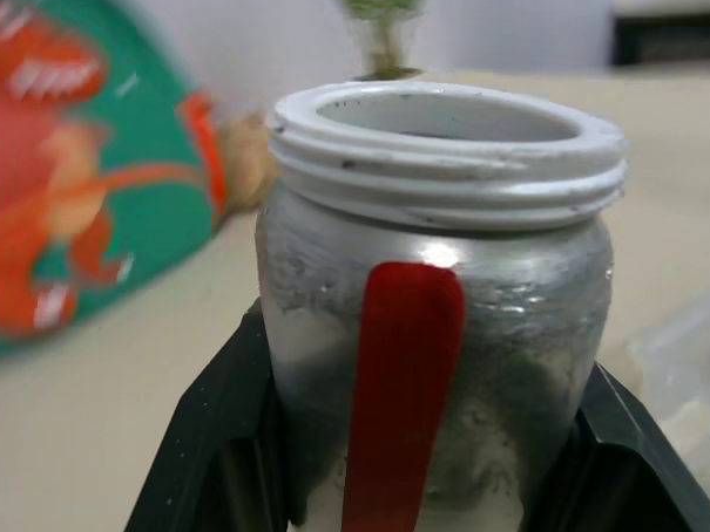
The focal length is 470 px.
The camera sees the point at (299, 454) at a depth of 6.3 cm.
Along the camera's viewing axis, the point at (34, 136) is 29.9 cm out.
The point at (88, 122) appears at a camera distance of 31.8 cm.
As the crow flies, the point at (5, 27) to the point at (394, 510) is 36.3 cm.
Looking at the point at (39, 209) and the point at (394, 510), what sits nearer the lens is the point at (394, 510).
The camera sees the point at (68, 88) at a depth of 31.0 cm.
